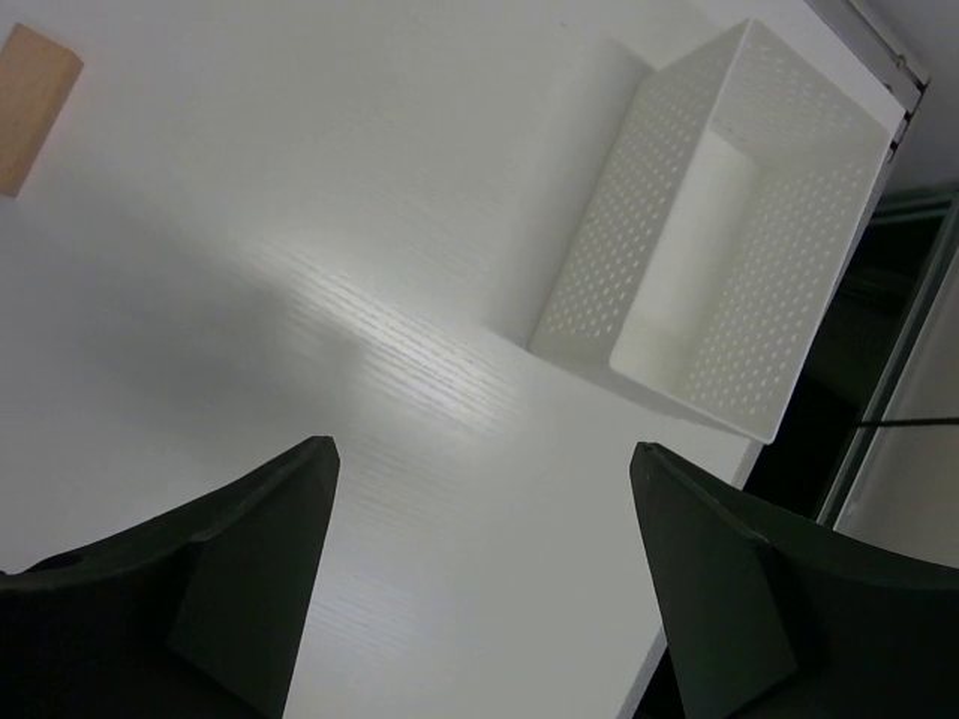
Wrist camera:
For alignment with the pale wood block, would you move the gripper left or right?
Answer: left
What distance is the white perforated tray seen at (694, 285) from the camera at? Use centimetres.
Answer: approx. 42.1 centimetres
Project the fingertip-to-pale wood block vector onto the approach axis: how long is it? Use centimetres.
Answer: approx. 19.9 centimetres
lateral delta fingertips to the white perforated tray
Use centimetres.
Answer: 15.1 centimetres to the right
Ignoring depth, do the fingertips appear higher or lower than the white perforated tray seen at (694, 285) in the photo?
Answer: lower
